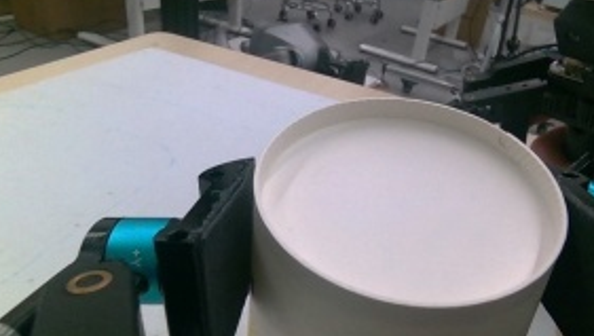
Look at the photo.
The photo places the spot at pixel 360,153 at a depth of 0.08 m.
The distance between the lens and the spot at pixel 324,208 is 0.07 m.
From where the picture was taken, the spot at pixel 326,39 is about 2.94 m away.
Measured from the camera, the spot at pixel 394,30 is 3.34 m away.
